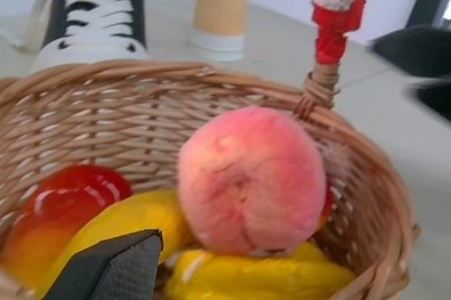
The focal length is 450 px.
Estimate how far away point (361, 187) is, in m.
0.226
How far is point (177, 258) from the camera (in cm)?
19.6
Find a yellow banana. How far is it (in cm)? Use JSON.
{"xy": [250, 282], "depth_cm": 18.9}
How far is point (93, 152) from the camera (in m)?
0.254
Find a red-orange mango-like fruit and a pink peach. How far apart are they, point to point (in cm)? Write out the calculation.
Red-orange mango-like fruit: pixel (61, 213), depth ~ 20.9 cm
Pink peach: pixel (251, 180), depth ~ 18.1 cm
Gap in the image plane ~ 9.1 cm
Depth gap = 20.9 - 18.1 = 2.8 cm
Straight-line distance = sqrt(gap in the image plane**2 + depth gap**2) = sqrt(9.1**2 + 2.8**2) = 9.5 cm
